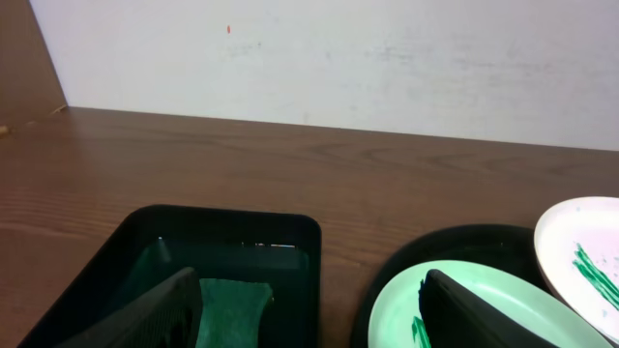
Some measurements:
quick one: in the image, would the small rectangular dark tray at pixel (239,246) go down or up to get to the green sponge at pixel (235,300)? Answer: Down.
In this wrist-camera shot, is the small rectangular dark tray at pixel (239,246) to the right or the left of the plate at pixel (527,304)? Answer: Left.
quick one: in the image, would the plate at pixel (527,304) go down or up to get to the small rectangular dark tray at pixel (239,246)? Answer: Up.
